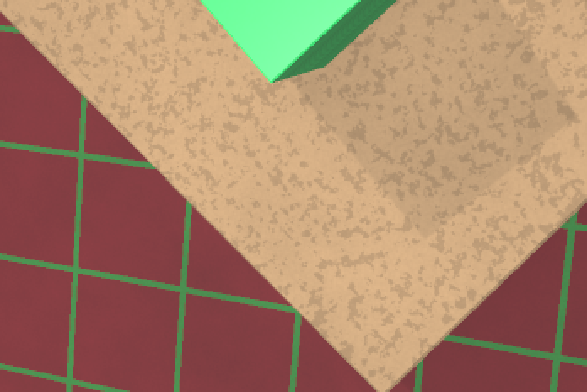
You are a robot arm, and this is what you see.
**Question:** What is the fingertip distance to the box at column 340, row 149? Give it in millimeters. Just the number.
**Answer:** 98

